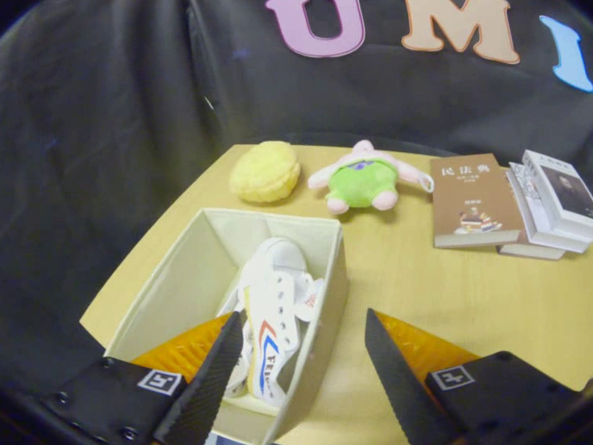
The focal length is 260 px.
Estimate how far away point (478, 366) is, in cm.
6.5
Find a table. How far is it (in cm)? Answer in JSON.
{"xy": [489, 304], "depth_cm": 31.7}
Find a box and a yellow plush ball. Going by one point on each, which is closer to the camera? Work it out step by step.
Box: pixel (169, 281), depth ~ 27.0 cm
Yellow plush ball: pixel (264, 172), depth ~ 50.9 cm
Compare the depths: 27.0 < 50.9
Answer: box
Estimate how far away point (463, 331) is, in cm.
29.8
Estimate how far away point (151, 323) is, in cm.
23.5
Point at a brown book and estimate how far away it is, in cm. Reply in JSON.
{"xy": [474, 201], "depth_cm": 41.8}
